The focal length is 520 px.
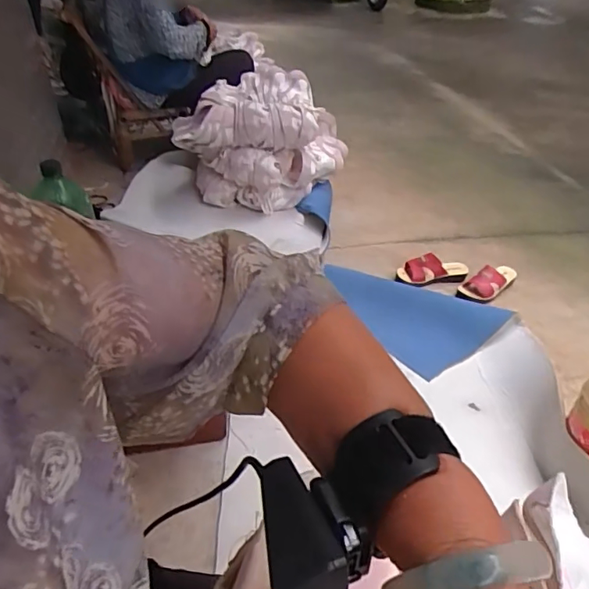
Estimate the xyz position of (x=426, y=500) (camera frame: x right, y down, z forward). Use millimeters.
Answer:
(52, 81, 203)

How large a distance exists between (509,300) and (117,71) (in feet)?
5.06

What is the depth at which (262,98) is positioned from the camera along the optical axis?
1786mm

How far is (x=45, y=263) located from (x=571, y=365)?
148.3cm

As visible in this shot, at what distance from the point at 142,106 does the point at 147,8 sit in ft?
1.10

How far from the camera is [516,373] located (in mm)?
1267

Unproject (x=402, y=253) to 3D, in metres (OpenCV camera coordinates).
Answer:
(0.371, -0.140, 1.772)

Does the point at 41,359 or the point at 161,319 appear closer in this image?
the point at 41,359

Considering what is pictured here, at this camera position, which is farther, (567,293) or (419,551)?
(567,293)

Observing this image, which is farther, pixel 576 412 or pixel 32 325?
pixel 576 412

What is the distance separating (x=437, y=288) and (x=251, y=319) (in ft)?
4.47

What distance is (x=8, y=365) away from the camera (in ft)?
0.68

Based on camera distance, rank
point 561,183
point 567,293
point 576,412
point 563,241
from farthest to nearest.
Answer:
point 561,183 → point 563,241 → point 567,293 → point 576,412

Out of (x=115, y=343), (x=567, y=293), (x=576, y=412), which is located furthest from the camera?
(x=567, y=293)

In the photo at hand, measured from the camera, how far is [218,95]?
1.68 metres

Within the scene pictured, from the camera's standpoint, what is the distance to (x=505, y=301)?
5.133ft

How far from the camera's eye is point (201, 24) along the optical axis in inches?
72.31

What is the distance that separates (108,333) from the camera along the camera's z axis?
0.23 metres

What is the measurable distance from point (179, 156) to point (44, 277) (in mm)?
1821

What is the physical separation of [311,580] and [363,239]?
169.6 centimetres

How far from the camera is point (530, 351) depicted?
50.53 inches

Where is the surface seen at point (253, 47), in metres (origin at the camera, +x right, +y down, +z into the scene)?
(-0.158, -0.954, 2.005)

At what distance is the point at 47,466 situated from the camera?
0.22 m
